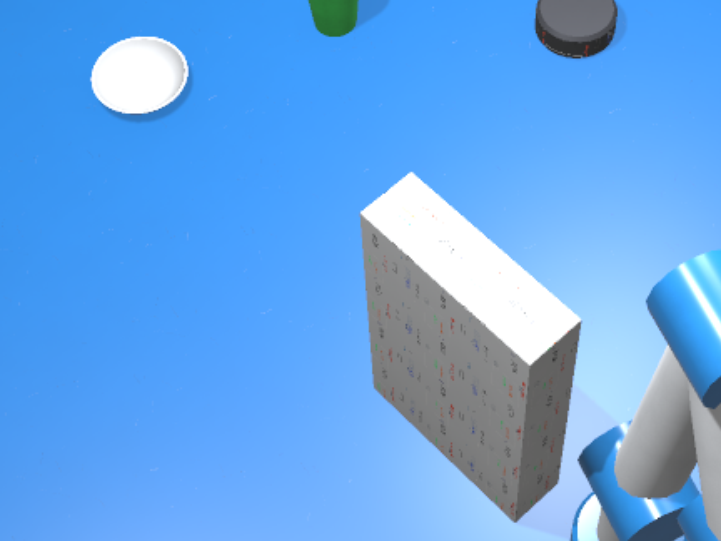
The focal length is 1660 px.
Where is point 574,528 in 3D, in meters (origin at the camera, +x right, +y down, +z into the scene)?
(0.185, 0.222, 1.436)

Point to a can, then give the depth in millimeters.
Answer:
(576, 19), 1717 millimeters

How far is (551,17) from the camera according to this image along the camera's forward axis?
1.719m

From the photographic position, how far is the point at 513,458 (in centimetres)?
137.0

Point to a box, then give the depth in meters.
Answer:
(468, 344), 1.285 meters

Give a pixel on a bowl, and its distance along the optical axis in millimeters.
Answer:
(139, 75), 1742 millimeters

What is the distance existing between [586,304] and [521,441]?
0.949 ft

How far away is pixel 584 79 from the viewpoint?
1.720 metres

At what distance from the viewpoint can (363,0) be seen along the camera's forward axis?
1.786m

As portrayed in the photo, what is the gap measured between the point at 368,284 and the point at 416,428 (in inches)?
7.97

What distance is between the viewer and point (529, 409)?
128.5 centimetres

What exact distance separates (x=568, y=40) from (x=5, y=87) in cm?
59.3

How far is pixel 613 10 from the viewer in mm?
1720

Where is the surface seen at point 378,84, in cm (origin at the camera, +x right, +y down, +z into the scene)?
(1.8, -19.5, 172.8)

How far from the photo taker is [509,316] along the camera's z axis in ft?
4.049

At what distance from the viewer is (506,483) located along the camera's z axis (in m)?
1.423

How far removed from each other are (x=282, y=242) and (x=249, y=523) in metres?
0.293
